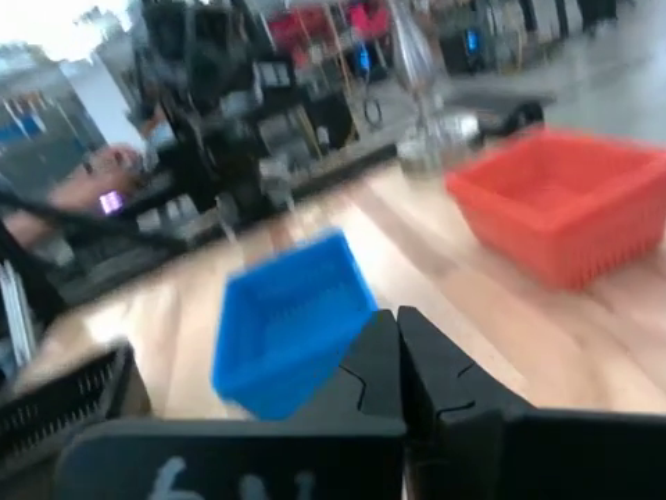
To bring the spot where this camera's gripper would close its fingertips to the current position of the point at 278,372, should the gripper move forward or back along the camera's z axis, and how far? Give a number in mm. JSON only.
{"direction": "forward", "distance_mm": 173}

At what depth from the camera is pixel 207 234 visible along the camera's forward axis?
748 mm

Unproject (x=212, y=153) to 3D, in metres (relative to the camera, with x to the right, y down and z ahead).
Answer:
(-0.180, -0.145, 0.682)

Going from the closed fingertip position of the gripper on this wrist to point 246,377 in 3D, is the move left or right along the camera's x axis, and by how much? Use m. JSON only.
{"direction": "left", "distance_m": 0.067}

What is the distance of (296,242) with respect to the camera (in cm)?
61.0

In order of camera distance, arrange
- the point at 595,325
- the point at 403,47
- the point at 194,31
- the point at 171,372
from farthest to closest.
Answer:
the point at 403,47 → the point at 194,31 → the point at 171,372 → the point at 595,325

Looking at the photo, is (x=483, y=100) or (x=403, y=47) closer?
(x=403, y=47)

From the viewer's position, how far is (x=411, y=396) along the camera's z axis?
7.9cm

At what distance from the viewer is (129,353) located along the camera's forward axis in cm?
39.2

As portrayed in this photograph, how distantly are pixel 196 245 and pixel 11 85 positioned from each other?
2.559 metres

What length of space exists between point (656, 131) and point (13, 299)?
2722 millimetres

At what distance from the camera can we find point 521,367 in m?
0.285

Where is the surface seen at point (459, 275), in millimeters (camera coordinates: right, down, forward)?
(112, 23, 394)

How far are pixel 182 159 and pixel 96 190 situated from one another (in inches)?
10.04

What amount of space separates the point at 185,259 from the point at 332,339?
52.2cm

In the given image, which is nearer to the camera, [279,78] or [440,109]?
[279,78]

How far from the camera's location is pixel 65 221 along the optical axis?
690 mm

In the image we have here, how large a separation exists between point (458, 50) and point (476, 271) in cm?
366.2

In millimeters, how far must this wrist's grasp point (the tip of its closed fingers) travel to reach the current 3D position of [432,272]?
317

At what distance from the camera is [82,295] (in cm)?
74.1

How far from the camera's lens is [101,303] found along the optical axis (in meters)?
0.717

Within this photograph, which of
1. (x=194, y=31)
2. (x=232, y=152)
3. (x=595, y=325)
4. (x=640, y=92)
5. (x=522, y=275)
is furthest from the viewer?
(x=640, y=92)

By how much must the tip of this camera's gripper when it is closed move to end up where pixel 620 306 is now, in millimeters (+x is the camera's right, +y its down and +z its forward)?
(179, 18, 184)

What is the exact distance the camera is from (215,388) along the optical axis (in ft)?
0.920

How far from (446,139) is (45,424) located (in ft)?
1.868

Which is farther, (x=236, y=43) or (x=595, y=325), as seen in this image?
(x=236, y=43)

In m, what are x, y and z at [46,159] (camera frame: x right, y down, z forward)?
(-1.672, -0.530, 2.648)
